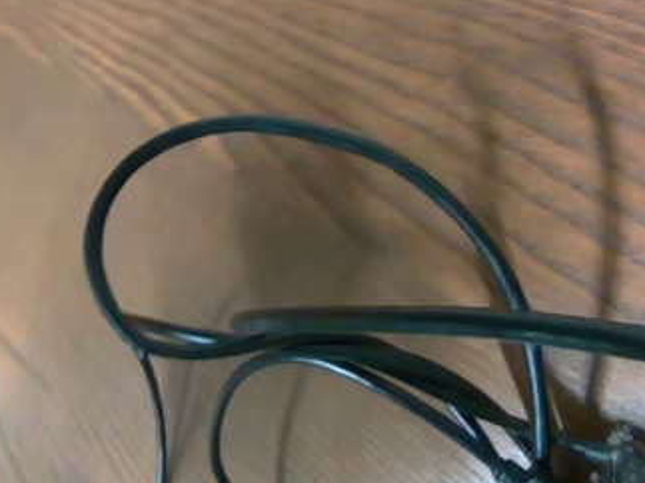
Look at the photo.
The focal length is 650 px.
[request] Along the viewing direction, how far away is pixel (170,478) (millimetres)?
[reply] 312 mm
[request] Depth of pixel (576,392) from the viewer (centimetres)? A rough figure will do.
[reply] 20 cm
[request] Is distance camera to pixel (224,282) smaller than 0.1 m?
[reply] no
